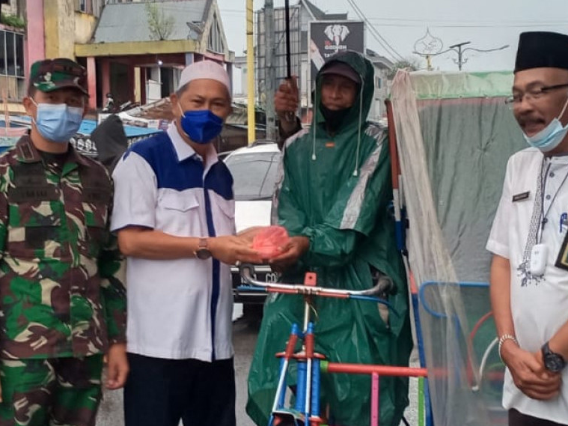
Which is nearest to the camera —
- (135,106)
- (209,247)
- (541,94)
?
(541,94)

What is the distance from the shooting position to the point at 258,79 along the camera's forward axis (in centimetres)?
5488

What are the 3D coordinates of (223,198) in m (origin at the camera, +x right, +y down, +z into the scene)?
(-0.22, -0.05, 3.43)

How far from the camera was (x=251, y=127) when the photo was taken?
2449 centimetres

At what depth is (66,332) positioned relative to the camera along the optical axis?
10.2 ft

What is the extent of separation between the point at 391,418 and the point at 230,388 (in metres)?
0.57

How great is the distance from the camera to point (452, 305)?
3.20m

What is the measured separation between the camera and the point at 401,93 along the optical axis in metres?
3.38

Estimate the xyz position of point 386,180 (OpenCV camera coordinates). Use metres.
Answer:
(0.37, -0.12, 3.54)

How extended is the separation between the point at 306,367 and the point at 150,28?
33.5 m

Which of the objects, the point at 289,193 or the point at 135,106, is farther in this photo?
the point at 135,106

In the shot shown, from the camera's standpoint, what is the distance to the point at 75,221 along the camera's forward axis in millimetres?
3193

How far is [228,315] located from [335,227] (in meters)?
0.48

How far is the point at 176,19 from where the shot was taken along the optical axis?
120 feet

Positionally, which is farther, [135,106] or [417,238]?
[135,106]

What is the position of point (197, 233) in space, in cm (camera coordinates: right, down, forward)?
(-29, 7, 329)

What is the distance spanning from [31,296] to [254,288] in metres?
0.80

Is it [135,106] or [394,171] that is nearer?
[394,171]

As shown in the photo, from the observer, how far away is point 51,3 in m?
31.9

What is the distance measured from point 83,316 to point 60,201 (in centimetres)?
39

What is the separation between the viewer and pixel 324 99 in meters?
3.56

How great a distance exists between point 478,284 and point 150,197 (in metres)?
1.12

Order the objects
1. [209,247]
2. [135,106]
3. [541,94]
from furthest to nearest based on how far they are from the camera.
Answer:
[135,106]
[209,247]
[541,94]
